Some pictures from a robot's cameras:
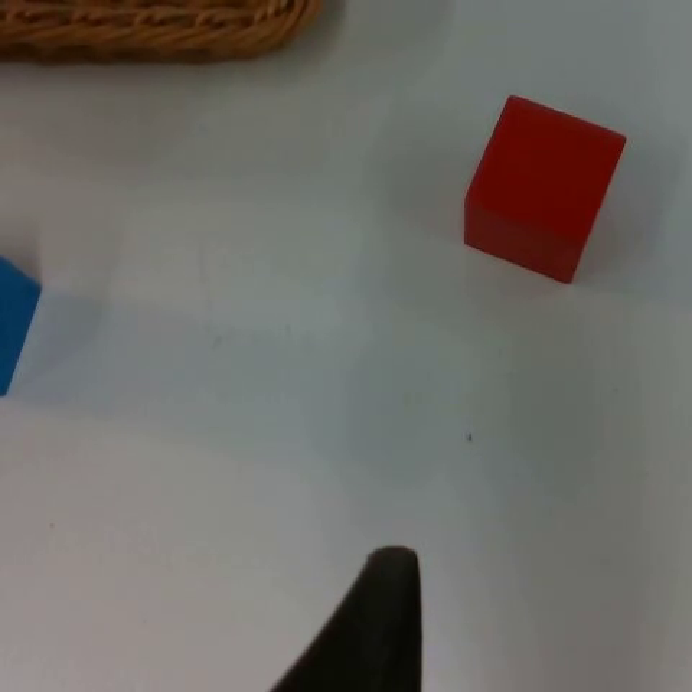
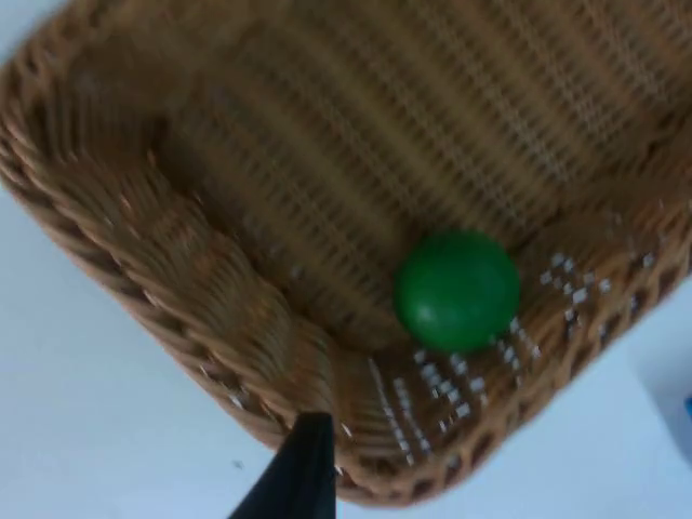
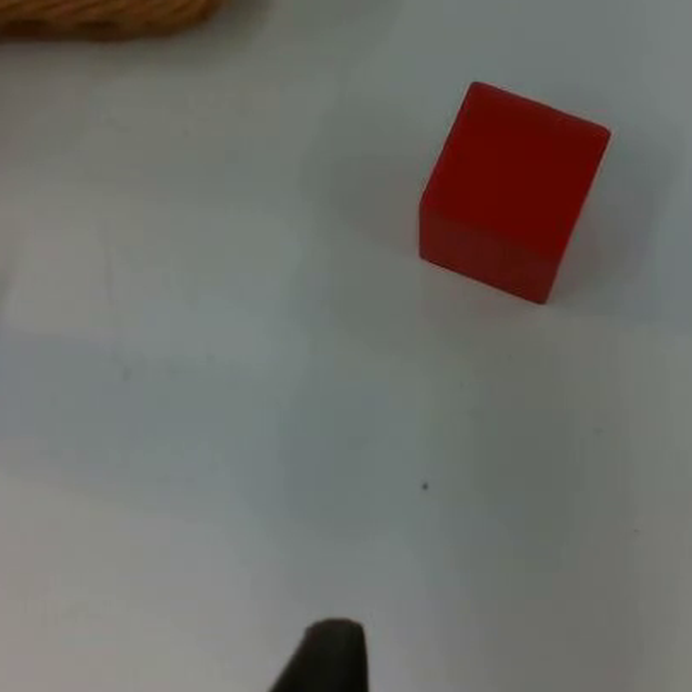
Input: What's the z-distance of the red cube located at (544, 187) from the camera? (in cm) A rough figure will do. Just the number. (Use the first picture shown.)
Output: 33
